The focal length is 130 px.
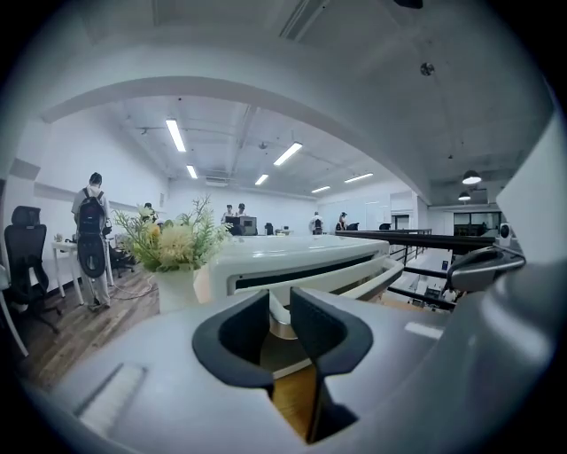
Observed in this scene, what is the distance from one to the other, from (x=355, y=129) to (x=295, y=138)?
8.151 ft

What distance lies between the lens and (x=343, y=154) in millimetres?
3812

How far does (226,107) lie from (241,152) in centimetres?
198.7

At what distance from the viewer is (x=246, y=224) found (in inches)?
121.04

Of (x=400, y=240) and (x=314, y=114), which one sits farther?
(x=314, y=114)

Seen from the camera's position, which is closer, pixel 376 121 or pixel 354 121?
pixel 354 121

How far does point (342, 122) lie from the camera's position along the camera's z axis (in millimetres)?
1187

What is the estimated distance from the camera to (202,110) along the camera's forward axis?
2.00 m

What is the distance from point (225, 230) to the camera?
8.40 inches

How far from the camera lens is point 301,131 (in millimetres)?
3060

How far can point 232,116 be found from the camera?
7.773 ft

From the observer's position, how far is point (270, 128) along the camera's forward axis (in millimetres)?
2960

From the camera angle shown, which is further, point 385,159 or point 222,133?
point 222,133

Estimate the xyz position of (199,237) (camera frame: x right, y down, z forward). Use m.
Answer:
(-0.128, 0.020, 0.192)

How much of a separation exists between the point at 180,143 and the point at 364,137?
3429 mm

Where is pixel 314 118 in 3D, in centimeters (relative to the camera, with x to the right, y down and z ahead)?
(35.1, -110.0, 114.5)

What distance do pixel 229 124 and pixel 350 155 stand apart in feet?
12.12
